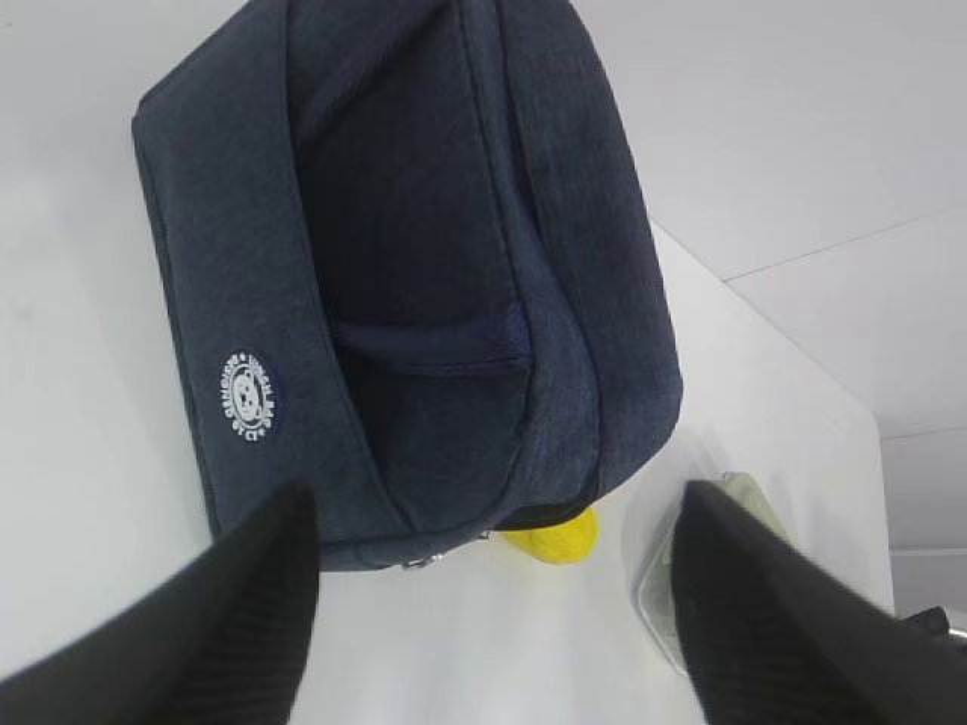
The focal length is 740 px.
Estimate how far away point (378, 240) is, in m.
0.25
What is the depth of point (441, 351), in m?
0.22
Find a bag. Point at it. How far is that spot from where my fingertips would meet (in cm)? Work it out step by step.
Where the fingertips would meet: at (497, 534), depth ≈ 12.0 cm
Bag: at (425, 257), depth ≈ 23.3 cm
Ahead = object depth - fingertip depth = 23.3 - 12.0 = 11.3 cm
Right of the fingertips ≈ -2.1 cm
Down from the fingertips ≈ -5.7 cm
Straight-line distance = √(ahead² + right² + down²) = √(11.3² + (-2.1)² + (-5.7)²) = 12.8 cm
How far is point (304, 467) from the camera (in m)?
0.27
